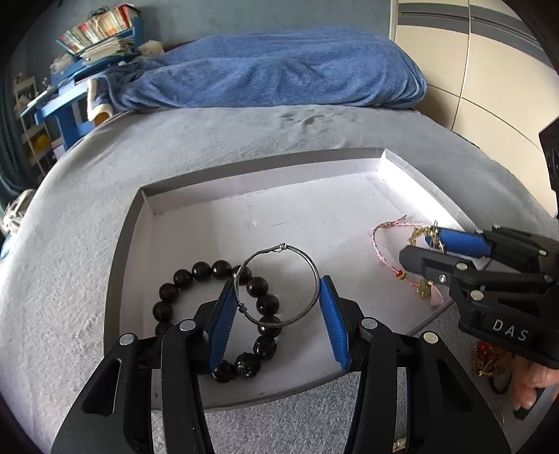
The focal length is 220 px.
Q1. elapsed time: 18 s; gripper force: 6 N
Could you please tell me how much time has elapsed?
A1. 18 s

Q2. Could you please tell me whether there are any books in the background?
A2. Yes, there is a row of books at the upper left.

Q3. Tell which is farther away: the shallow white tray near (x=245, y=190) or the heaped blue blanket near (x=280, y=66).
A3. Farther: the heaped blue blanket

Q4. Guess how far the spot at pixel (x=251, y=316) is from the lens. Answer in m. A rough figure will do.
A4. 0.13 meters or so.

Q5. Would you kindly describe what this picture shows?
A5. Black grippers hold a thin metal ring bracelet and a pink beaded bracelet over a white tray with a dark beaded bracelet in it, on a grey-covered bed with a bunched blue blanket behind.

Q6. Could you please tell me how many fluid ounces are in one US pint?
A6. There are 16 US fluid ounces in one US pint.

